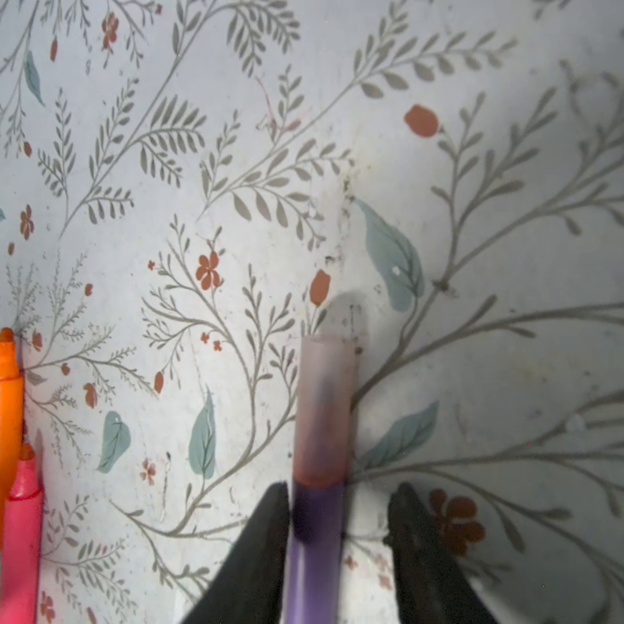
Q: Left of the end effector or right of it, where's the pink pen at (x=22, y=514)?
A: left
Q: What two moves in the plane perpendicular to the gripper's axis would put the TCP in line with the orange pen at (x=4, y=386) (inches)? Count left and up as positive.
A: +7.1, -1.4
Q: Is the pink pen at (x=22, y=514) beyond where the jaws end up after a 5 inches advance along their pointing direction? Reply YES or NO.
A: NO
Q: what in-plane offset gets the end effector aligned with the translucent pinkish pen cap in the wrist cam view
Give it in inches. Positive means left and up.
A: +0.2, +1.0
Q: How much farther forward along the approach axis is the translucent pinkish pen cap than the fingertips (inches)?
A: 0.6
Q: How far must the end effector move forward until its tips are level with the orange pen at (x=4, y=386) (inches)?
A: 3.6
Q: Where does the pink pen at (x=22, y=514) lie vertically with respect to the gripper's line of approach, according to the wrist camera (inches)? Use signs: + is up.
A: -3.5
